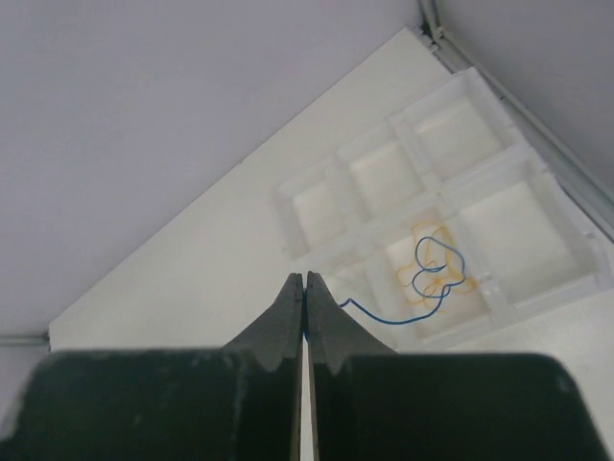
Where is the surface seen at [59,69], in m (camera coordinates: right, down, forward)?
(-0.328, -0.218, 0.487)

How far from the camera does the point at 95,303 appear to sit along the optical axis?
0.90 metres

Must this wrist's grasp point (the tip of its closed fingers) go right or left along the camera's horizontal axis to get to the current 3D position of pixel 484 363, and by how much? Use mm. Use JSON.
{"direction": "right", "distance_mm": 17}

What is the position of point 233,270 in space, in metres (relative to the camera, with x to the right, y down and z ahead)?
(-0.143, 0.067, 0.719)

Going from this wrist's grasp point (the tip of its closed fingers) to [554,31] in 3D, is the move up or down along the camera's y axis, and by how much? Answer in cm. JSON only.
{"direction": "up", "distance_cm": 24.2}

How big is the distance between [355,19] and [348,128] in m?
0.17

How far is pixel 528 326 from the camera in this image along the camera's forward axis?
47.2cm

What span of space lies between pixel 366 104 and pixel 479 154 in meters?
0.22

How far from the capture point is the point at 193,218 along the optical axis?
0.81 metres

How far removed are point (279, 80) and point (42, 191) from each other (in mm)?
451

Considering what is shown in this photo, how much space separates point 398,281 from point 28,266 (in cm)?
75.5

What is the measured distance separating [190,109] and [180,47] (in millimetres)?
110

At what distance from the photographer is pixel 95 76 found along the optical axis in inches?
20.23

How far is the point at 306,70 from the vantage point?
2.162 ft

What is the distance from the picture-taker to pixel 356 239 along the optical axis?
0.53 m

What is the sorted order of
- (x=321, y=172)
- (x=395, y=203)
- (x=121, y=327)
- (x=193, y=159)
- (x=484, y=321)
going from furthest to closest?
1. (x=121, y=327)
2. (x=193, y=159)
3. (x=321, y=172)
4. (x=395, y=203)
5. (x=484, y=321)

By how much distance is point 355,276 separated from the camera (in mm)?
597

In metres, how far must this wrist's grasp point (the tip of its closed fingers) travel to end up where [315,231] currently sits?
0.50

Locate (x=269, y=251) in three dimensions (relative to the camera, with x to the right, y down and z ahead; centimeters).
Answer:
(-7.2, 2.8, 69.1)

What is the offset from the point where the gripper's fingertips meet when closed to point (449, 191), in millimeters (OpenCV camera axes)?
(185, -75, 335)

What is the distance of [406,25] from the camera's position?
2.195 ft

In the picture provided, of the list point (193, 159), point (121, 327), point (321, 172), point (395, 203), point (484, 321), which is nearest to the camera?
point (484, 321)

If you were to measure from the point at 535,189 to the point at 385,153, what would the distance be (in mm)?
230

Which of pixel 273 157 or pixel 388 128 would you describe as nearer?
pixel 388 128

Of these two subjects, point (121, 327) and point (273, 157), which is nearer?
point (273, 157)

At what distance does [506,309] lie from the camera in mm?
452

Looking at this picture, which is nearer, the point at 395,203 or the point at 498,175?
the point at 498,175
